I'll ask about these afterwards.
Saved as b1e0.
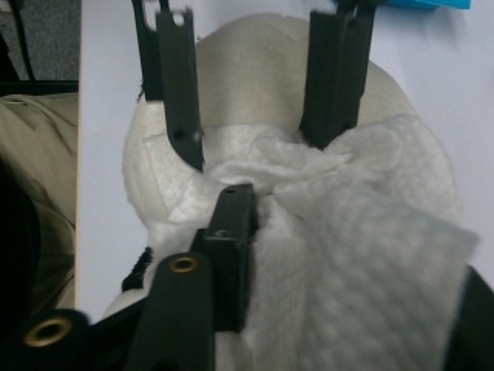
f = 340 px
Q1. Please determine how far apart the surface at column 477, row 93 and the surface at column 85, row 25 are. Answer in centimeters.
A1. 30.9

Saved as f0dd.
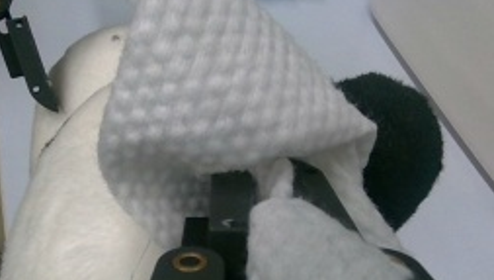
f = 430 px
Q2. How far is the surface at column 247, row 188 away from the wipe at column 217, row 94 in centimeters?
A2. 2.1

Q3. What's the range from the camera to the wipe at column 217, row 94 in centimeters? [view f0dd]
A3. 9.2

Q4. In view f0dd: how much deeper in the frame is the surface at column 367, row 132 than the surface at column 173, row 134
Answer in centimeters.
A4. 2.3

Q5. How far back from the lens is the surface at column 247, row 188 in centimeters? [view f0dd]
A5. 9.3

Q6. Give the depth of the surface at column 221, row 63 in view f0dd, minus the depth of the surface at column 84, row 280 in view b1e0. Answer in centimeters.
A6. -10.2

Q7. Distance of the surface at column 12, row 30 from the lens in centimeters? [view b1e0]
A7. 100.1

